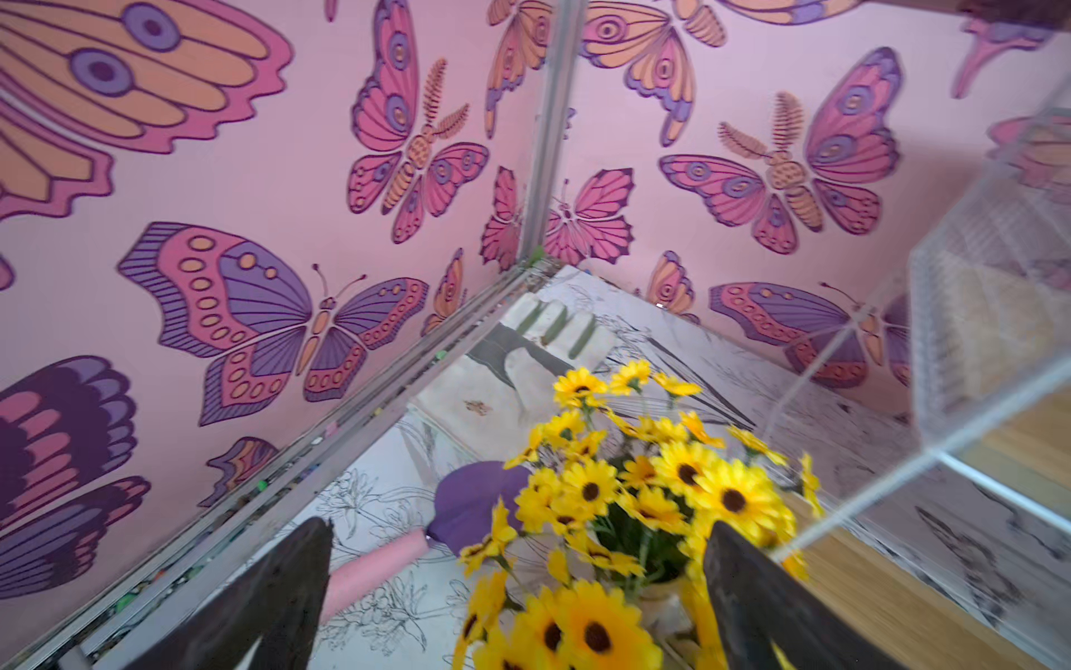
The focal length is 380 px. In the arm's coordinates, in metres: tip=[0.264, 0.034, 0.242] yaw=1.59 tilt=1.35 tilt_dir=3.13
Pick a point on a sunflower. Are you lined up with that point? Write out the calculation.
Sunflower: pixel (578, 387)
Where the gripper would land if lowered vertically: (484, 644)
Error right in the image ~ 0.060 m
Error up in the image ~ 0.149 m
Image right, in the arm's axes = (cos(yaw), sin(yaw)) = (cos(1.59), sin(1.59)) = (-0.019, 1.000)
Image up, in the arm's axes = (-sin(yaw), cos(yaw)) = (-1.000, -0.019)
Move = error right * image right + error up * image up = 0.060 * (-0.019, 1.000) + 0.149 * (-1.000, -0.019) = (-0.150, 0.057) m
Goal = tip + move = (0.264, 0.034) + (-0.150, 0.057) = (0.114, 0.091) m
Distance to move = sqrt((-0.150)**2 + 0.057**2) = 0.160 m
Lined up (within 0.02 m)? 0.160 >= 0.02, so no
